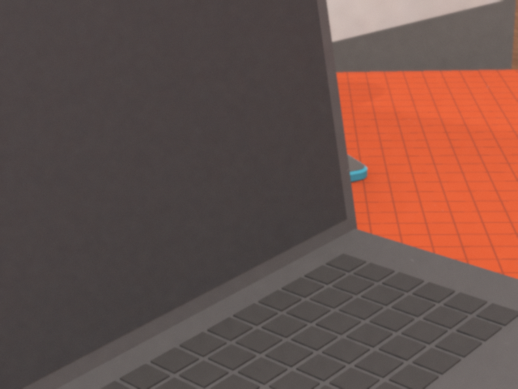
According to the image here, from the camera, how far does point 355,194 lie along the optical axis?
70.4cm

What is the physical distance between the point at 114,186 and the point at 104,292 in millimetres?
49

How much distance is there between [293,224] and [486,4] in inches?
176.71

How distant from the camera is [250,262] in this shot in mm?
554

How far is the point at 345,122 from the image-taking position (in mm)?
847

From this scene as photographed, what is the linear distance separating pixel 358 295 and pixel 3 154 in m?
0.203

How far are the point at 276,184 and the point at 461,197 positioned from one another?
180 millimetres

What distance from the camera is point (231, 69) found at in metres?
0.533

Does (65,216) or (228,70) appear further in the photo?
(228,70)

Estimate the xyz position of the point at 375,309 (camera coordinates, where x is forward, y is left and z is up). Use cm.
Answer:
(52.4, -5.9, -5.8)

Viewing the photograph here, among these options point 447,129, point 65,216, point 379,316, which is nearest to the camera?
point 65,216

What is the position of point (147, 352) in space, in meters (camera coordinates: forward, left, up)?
(0.494, 0.053, -0.075)

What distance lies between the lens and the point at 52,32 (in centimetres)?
45.0

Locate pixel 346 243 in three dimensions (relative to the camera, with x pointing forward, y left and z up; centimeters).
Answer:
(60.2, -5.1, -2.8)

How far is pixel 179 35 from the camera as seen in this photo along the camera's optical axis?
1.657 ft

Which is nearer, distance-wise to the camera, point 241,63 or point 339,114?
point 241,63

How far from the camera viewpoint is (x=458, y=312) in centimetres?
52.0

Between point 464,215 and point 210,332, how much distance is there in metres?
0.226

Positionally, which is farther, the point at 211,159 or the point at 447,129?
the point at 447,129

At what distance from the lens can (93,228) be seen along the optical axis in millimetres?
474

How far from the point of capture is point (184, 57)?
508 millimetres

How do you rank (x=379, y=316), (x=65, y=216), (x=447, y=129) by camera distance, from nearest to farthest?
(x=65, y=216)
(x=379, y=316)
(x=447, y=129)

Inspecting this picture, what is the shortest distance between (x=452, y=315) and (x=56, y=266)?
19.7 centimetres
